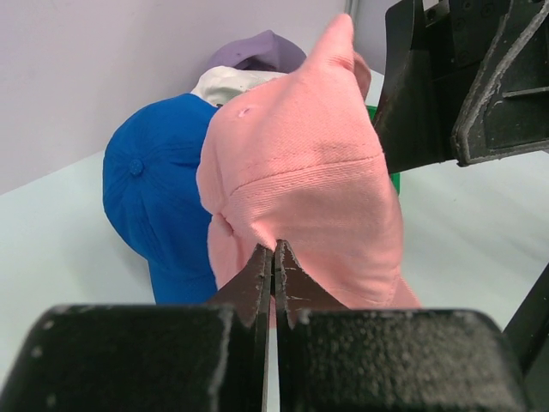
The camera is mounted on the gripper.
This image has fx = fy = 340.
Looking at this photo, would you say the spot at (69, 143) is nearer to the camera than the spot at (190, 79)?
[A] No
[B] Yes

[B] Yes

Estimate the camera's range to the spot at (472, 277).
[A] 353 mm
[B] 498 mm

[B] 498 mm

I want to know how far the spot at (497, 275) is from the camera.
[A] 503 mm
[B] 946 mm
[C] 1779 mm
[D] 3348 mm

[A] 503 mm

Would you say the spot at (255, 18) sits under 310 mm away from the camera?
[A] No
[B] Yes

[A] No

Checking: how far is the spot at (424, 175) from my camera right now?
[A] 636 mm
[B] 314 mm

[A] 636 mm

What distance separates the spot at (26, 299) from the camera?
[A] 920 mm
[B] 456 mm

[B] 456 mm

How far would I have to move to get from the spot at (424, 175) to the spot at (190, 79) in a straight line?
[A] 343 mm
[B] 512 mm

[B] 512 mm

